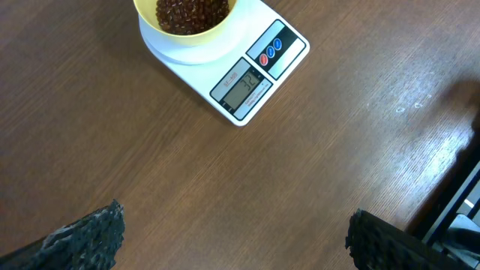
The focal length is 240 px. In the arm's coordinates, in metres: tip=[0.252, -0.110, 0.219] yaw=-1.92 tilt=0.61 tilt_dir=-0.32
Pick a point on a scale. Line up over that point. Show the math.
Scale: pixel (235, 70)
Spot straight below the gripper: (242, 187)
Error right in the image ≈ -0.010 m
Error up in the image ≈ 0.152 m
Image right, in the arm's axes = (cos(yaw), sin(yaw)) = (cos(-1.92), sin(-1.92)) = (-0.342, -0.940)
Image up, in the arm's axes = (-sin(yaw), cos(yaw)) = (0.940, -0.342)
Move = error right × image right + error up × image up = -0.010 × (-0.342, -0.940) + 0.152 × (0.940, -0.342) = (0.146, -0.043) m
Target = tip + move = (0.252, -0.110) + (0.146, -0.043) = (0.398, -0.153) m
Distance to move = √(0.146² + (-0.043)²) = 0.152 m
Lined up before moving (within 0.02 m)? 0.152 ≥ 0.02, so no
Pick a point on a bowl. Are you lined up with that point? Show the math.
Bowl: pixel (200, 40)
Spot straight below the gripper: (242, 187)
Error right in the image ≈ -0.049 m
Error up in the image ≈ 0.169 m
Image right, in the arm's axes = (cos(yaw), sin(yaw)) = (cos(-1.92), sin(-1.92)) = (-0.342, -0.940)
Image up, in the arm's axes = (-sin(yaw), cos(yaw)) = (0.940, -0.342)
Move = error right × image right + error up × image up = -0.049 × (-0.342, -0.940) + 0.169 × (0.940, -0.342) = (0.176, -0.012) m
Target = tip + move = (0.252, -0.110) + (0.176, -0.012) = (0.428, -0.122) m
Distance to move = √(0.176² + (-0.012)²) = 0.176 m
Lined up (within 0.02 m)? 0.176 ≥ 0.02, so no
